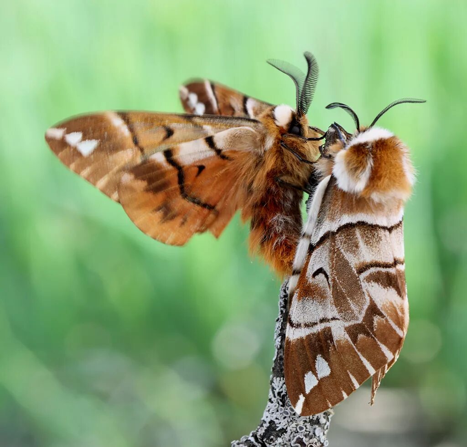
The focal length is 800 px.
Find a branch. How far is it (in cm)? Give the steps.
Position in the image: (280, 405)
Edges: (282, 285), (287, 444)
Size in pixels = √((287 - 282)² + (444 - 285)²) = 159 px
Physical size ≈ 2.0 cm
Distance from the camera = focal length × physical size / size in pixels = 800 × 2.0 / 159 = 10.1 cm
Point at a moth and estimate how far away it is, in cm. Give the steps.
Position in the image: (349, 269)
Edges: (326, 409), (391, 103)
Size in pixels = √((391 - 326)² + (409 - 103)²) = 313 px
Physical size ≈ 3.6 cm
Distance from the camera = focal length × physical size / size in pixels = 800 × 3.6 / 313 = 9.2 cm
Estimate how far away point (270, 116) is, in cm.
10.7
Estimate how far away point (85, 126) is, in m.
0.11
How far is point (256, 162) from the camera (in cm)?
10.8
